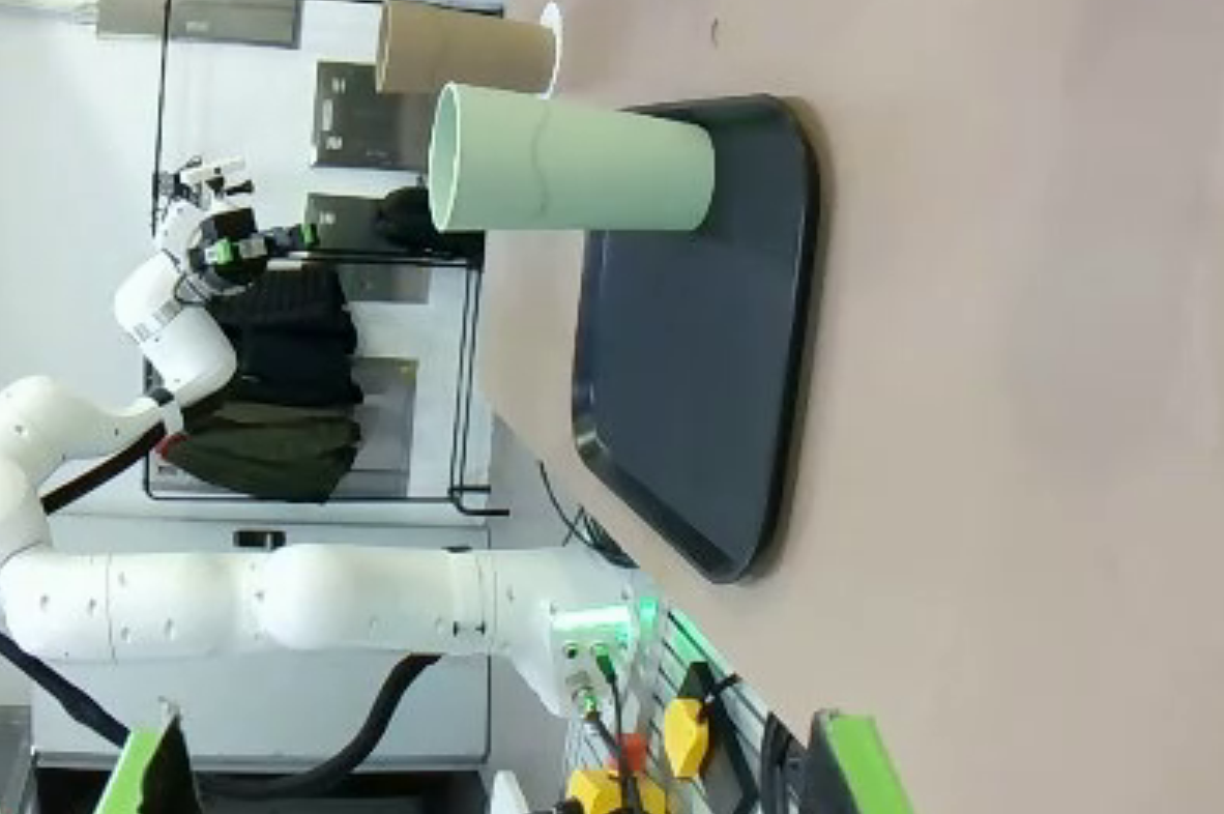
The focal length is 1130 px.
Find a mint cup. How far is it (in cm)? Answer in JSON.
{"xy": [523, 163], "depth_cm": 60.5}
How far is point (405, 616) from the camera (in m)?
1.07
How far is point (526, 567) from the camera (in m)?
1.13
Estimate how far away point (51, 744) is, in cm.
433.5
